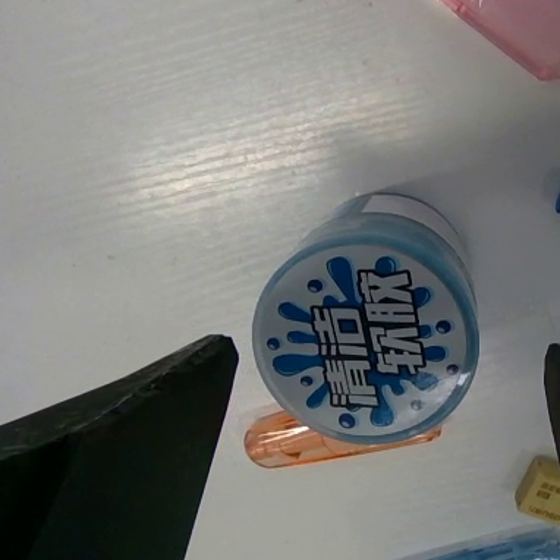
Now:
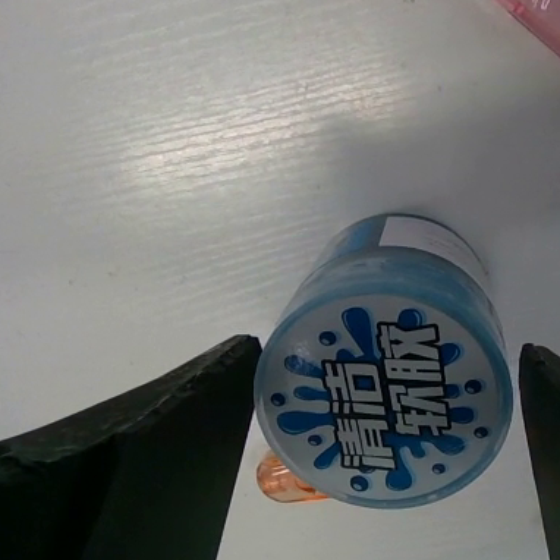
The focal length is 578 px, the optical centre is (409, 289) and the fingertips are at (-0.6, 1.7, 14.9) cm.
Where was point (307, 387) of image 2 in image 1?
[298, 331]
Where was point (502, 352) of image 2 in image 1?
[468, 297]
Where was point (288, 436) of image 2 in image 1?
[282, 377]
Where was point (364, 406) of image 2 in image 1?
[348, 348]
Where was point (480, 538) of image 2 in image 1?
[455, 502]
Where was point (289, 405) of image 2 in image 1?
[283, 348]
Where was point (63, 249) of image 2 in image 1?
[66, 236]
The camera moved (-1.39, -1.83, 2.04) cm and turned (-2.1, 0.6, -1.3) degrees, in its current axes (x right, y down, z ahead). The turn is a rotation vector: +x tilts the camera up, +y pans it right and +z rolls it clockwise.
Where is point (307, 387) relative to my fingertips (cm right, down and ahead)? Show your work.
Same point in image 1: (298, 331)
Lens distortion: small
Corrected for the turn = (298, 331) rotated by (2.1, -0.6, 1.3) degrees = (291, 307)
Shift in y = 307 - 387 = -80 px
Pixels from centre = 307 - 289 = 18 px
Depth = (focal length * move down - pixels from centre * move ahead) / shift = (578 * (-1.83) - 18 * 2.04) / (-80) = (-1057.74 - 36.72) / (-80) = -1094.46 / (-80) = 13.7 cm
Right of the camera = (x - centre x) * depth / focal length = (307 - 409) * 13.7 / 578 = -2.4 cm
Down from the camera = (y - centre y) * depth / focal length = (387 - 289) * 13.7 / 578 = 2.3 cm
Offset = (right, down, depth) - fingertips = (-2.4, 2.3, 13.7) - (-0.6, 1.7, 14.9) = (-1.8, 0.6, -1.2) cm
Between the fingers? yes
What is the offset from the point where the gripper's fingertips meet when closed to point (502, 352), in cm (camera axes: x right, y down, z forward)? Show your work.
Same point in image 1: (468, 297)
Lens distortion: small
Corrected for the turn = (468, 297) rotated by (2.1, -0.6, 1.3) degrees = (462, 277)
Shift in y = 277 - 352 = -75 px
Pixels from centre = 277 - 289 = -12 px
Depth = (focal length * move down - pixels from centre * move ahead) / shift = (578 * (-1.83) - (-12) * 2.04) / (-75) = (-1057.74 - (-24.48)) / (-75) = -1033.26 / (-75) = 13.8 cm
Right of the camera = (x - centre x) * depth / focal length = (502 - 409) * 13.8 / 578 = 2.2 cm
Down from the camera = (y - centre y) * depth / focal length = (352 - 289) * 13.8 / 578 = 1.5 cm
Offset = (right, down, depth) - fingertips = (2.2, 1.5, 13.8) - (-0.6, 1.7, 14.9) = (2.8, -0.2, -1.1) cm
Between the fingers? maybe
